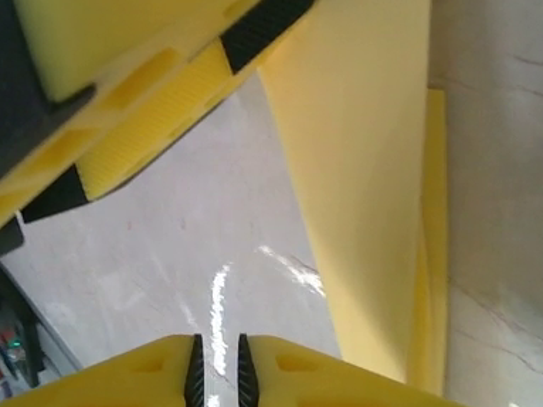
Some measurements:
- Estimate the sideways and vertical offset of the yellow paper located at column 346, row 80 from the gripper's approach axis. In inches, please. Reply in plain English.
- The gripper should go 0.9 inches right and 1.5 inches up.
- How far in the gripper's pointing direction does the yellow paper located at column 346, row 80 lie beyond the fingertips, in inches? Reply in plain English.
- Around 1.3 inches to go.
